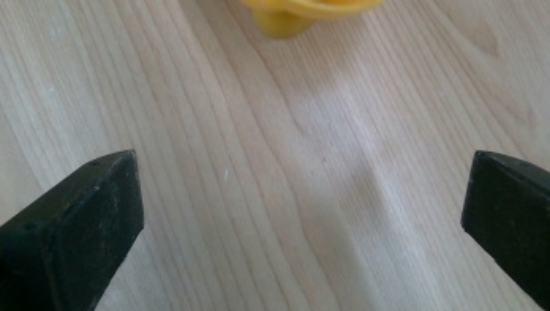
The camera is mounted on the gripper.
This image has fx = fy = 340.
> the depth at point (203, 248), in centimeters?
15.1 cm
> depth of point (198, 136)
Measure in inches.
6.0 in
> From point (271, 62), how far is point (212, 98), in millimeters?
31 mm
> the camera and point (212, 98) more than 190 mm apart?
nope
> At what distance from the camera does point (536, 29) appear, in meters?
0.154 m
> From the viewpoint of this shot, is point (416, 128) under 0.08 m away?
nope
